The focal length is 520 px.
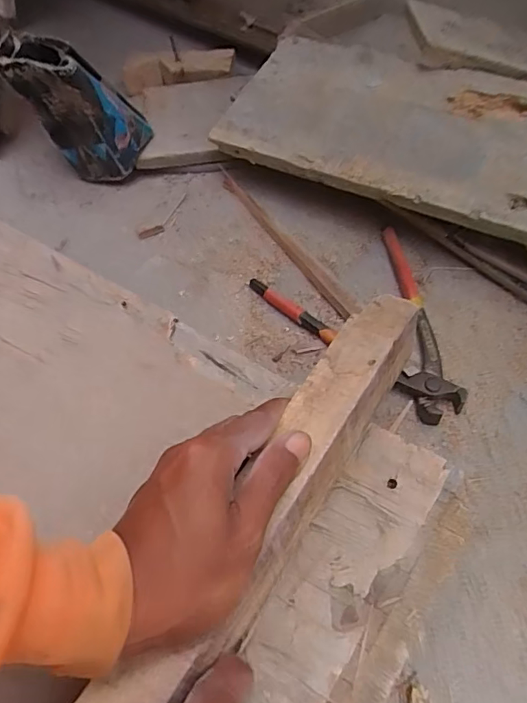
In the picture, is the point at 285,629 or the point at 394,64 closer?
the point at 285,629

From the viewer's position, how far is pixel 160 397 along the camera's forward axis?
38.1 cm

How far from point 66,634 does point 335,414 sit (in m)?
0.17

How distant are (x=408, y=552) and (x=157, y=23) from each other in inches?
34.90

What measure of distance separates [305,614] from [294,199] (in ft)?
1.39

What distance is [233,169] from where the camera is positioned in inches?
23.68

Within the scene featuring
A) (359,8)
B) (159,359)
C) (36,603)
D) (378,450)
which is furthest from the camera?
(359,8)

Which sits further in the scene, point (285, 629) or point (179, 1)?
point (179, 1)

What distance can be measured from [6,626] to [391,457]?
0.753 ft

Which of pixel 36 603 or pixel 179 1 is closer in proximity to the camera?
pixel 36 603

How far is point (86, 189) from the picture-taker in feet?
2.03

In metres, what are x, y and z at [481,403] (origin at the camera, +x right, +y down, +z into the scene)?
(0.176, 0.042, 0.424)

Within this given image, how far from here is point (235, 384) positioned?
1.259 feet

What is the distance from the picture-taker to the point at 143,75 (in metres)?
0.70

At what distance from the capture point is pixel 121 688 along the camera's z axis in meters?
0.23

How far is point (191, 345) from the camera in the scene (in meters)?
0.41

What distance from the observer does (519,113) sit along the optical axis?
0.48 m

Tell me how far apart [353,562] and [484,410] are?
186 mm

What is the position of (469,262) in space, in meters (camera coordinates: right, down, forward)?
(0.194, -0.084, 0.494)

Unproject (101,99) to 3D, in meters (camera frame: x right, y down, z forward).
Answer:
(-0.166, -0.259, 0.538)

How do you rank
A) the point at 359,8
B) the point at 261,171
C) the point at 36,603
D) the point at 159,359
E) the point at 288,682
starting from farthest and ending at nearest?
1. the point at 359,8
2. the point at 261,171
3. the point at 159,359
4. the point at 288,682
5. the point at 36,603

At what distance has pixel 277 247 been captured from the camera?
0.53 m

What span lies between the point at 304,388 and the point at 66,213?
16.14 inches
